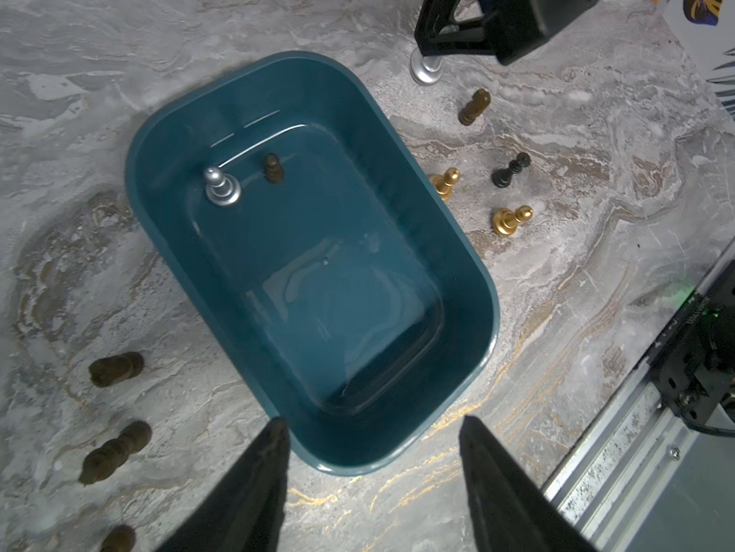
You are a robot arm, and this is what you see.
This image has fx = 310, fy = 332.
Verify: width of the storage box > 0.06 m? yes
How long is the storage box at its longest point? (in m) 0.240 m, roughly.
